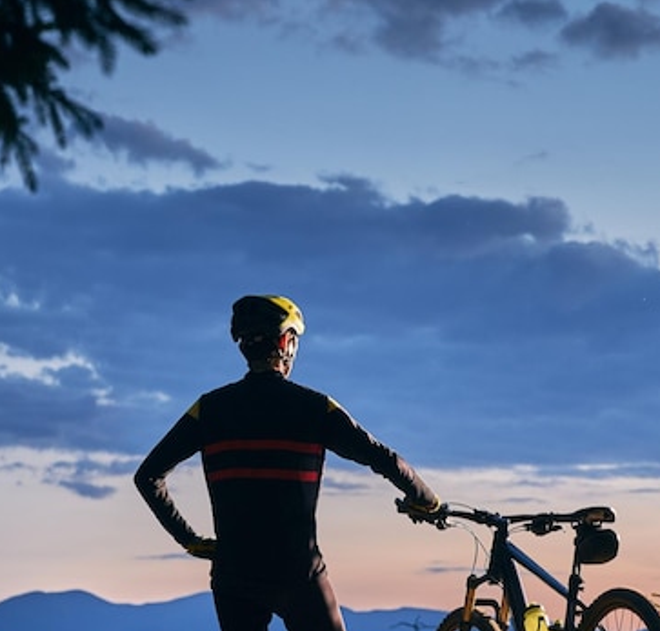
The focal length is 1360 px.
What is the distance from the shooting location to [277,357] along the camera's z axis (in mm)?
8116

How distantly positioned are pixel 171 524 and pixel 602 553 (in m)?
2.60

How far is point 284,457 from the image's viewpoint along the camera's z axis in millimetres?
7894

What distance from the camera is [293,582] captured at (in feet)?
25.9

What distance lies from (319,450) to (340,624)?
107cm

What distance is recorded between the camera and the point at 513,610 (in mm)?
8201

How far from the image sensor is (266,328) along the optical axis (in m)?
8.05

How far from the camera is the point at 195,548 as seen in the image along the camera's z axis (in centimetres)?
819

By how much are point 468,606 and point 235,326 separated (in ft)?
7.78

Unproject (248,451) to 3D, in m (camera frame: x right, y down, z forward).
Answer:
(-0.48, 0.79, 7.90)

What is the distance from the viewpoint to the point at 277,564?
25.7 feet

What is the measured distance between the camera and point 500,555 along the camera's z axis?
8335 mm

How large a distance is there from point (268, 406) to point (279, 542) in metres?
0.79

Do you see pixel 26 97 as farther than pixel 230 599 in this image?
No

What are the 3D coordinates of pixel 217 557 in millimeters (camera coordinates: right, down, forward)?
(-671, 1440, 8059)

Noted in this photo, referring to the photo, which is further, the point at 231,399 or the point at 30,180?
the point at 231,399

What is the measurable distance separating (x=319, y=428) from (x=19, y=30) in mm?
4230

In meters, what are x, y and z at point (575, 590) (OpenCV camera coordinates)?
(1.41, 1.58, 7.85)

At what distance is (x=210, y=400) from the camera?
814 cm

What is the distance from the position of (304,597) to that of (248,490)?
0.72 meters

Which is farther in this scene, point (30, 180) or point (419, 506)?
point (419, 506)
